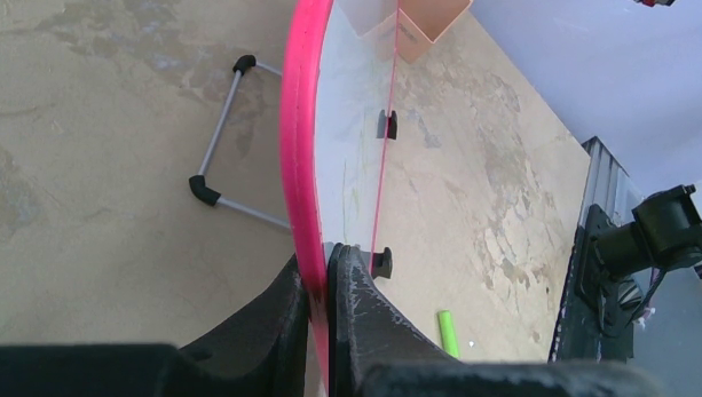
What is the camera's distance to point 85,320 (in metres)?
0.277

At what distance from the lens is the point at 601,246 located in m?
0.660

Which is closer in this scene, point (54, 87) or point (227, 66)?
point (54, 87)

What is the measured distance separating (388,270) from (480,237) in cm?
17.4

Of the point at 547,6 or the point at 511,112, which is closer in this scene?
the point at 511,112

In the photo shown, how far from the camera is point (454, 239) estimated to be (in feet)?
1.690

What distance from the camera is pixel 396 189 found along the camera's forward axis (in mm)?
494

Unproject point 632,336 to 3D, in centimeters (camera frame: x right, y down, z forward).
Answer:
(36.4, 17.8, 63.4)

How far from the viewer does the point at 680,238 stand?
56.3 centimetres

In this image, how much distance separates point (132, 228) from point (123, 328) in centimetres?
6.3

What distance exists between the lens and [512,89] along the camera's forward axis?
2.532 ft

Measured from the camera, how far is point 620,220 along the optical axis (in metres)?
0.790

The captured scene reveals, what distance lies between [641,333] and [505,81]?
409 mm

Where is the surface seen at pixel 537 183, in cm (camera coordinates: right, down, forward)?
(26.2, -2.1, 68.6)

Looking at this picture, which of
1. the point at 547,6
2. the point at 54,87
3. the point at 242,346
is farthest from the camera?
the point at 547,6

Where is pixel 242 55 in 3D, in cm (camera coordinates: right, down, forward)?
(-9.8, -13.0, 44.1)

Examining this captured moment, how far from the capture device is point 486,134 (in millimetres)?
656

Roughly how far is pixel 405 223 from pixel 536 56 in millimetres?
536

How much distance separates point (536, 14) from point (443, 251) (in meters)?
0.528

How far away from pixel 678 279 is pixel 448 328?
59.3 cm

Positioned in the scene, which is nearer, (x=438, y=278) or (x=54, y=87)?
(x=54, y=87)

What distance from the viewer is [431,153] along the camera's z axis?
0.557 m

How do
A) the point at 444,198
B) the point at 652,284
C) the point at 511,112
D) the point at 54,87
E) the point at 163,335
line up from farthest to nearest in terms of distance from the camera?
the point at 511,112, the point at 652,284, the point at 444,198, the point at 54,87, the point at 163,335
